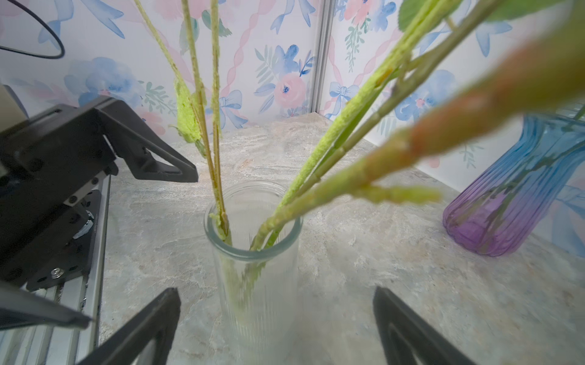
the spot at pixel (470, 178) camera depth (inches) ... 19.1
camera-nearest of the spot at pixel (115, 316) and the spot at pixel (170, 108) ... spot at pixel (115, 316)
depth to the spot at pixel (333, 347) (inches) ... 9.9
nearest pick (the spot at pixel (75, 318), the spot at pixel (188, 312)) ... spot at pixel (75, 318)
camera depth of the spot at pixel (234, 120) (inches) ... 29.2
